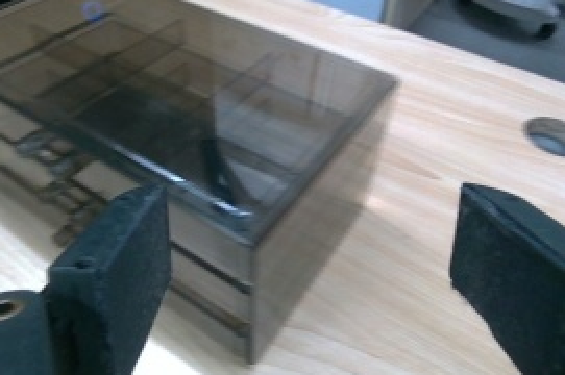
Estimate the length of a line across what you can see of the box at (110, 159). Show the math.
Real span ≈ 16.6 cm
Edge pixels: (59, 242), (205, 9)
Span in pixels = √((205 - 59)² + (242 - 9)²) = 275 px
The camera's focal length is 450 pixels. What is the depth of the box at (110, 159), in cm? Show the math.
Distance = focal length × real span / span in pixels = 450 × 16.6 / 275 = 27.2 cm
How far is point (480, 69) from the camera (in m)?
0.427
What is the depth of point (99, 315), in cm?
6.7
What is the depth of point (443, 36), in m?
1.578
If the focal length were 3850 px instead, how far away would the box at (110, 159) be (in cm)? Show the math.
Distance = focal length × real span / span in pixels = 3850 × 16.6 / 275 = 232.4 cm
